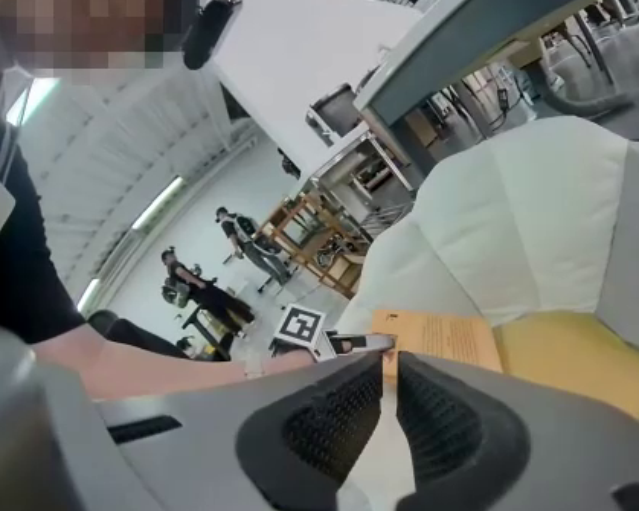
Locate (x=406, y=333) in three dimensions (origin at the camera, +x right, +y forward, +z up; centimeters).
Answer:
(15.3, 39.6, -14.7)

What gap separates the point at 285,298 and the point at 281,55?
3.01 meters

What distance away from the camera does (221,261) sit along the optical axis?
4569mm

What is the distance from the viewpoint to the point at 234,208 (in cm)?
444.2

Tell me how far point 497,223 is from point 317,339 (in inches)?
14.89

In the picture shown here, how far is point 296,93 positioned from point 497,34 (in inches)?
98.37

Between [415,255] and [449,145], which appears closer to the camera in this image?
[415,255]

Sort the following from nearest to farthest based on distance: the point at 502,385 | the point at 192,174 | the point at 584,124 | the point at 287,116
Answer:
the point at 502,385 < the point at 584,124 < the point at 287,116 < the point at 192,174

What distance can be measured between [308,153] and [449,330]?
2210 mm

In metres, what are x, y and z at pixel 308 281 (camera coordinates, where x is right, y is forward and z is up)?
(-0.143, 3.081, -0.337)

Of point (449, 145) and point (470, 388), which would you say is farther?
point (449, 145)

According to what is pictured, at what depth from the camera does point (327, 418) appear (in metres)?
0.08

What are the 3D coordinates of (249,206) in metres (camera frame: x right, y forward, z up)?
(-1.355, 4.452, 0.899)

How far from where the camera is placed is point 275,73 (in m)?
2.10

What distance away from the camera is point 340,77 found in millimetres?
2346

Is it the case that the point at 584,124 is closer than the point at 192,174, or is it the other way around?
the point at 584,124

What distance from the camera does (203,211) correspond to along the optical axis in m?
4.43

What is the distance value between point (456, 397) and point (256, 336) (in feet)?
10.64

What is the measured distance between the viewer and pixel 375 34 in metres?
2.54

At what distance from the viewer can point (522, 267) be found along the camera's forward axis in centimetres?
32.1

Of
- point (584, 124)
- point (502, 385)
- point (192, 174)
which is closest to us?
point (502, 385)

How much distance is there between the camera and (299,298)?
9.398ft

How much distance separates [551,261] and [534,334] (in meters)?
0.15
